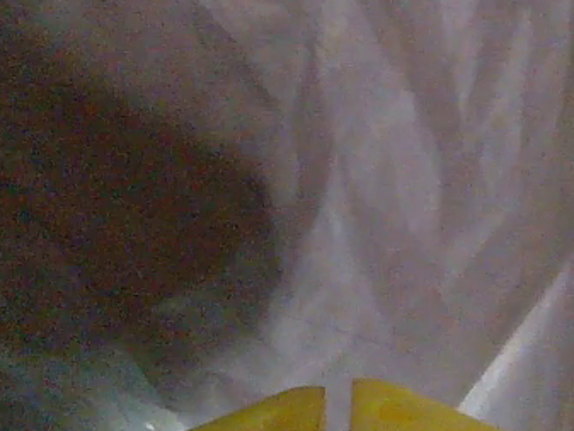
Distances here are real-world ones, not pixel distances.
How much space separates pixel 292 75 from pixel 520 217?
2.81 inches

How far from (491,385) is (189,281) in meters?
0.098

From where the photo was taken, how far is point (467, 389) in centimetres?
15.5

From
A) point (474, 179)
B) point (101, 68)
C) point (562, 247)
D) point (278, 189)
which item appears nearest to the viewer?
point (101, 68)

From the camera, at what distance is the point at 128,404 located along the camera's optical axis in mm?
98

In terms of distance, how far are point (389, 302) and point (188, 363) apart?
0.136 feet

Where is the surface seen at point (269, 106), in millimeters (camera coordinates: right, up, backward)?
(-2, 14, -84)

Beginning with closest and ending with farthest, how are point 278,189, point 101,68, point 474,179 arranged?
1. point 101,68
2. point 278,189
3. point 474,179

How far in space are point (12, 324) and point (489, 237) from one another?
90 mm

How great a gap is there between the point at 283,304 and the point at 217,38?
0.157 ft

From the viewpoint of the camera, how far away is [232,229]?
9.2 centimetres

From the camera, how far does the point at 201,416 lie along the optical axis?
0.110 m

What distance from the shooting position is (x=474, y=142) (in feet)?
0.375

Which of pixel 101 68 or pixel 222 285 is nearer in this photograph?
pixel 101 68

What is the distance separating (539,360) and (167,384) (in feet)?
0.344

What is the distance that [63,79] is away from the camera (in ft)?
0.222

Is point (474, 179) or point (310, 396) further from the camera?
point (474, 179)

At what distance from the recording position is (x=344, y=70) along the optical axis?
0.088m

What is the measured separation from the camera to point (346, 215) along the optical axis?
0.344 feet

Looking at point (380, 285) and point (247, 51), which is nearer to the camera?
point (247, 51)

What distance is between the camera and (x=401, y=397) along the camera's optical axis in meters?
0.084

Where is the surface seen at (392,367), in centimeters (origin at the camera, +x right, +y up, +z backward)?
(2.2, -3.1, -13.7)

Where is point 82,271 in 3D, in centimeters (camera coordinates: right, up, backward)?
(-2.5, -0.7, -8.2)
